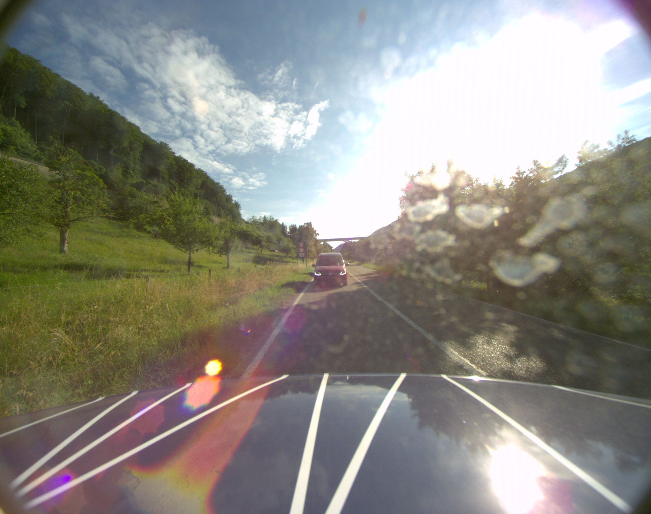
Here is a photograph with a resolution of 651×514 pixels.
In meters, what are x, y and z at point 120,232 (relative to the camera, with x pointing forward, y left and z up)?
(32.70, 29.55, 3.94)

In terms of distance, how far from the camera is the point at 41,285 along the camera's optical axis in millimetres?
7743

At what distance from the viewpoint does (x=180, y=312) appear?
6276 millimetres

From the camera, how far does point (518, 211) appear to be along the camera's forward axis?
302 inches

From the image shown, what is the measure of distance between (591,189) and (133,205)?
5622 cm

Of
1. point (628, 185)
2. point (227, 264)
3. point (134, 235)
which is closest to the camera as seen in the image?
point (628, 185)

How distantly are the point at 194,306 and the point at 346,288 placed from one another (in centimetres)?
735

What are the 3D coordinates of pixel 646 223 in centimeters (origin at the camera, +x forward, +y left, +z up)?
(697, -974, 111)

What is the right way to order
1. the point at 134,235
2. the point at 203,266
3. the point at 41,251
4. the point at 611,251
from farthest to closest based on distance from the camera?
the point at 134,235
the point at 203,266
the point at 41,251
the point at 611,251

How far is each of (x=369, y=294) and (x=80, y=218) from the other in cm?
1967

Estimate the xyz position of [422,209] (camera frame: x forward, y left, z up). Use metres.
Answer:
(14.40, -6.04, 3.13)

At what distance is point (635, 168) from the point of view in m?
7.70

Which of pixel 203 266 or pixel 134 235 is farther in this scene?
pixel 134 235

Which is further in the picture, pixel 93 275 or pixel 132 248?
pixel 132 248

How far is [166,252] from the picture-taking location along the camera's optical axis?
25082 mm

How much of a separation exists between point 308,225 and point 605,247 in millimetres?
45610

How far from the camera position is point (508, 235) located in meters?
8.70

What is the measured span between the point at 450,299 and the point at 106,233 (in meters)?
40.6

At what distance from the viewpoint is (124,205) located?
48519 mm

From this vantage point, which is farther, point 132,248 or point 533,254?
point 132,248

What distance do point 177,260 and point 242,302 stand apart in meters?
18.5

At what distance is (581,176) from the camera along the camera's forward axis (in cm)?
862

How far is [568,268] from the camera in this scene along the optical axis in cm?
735
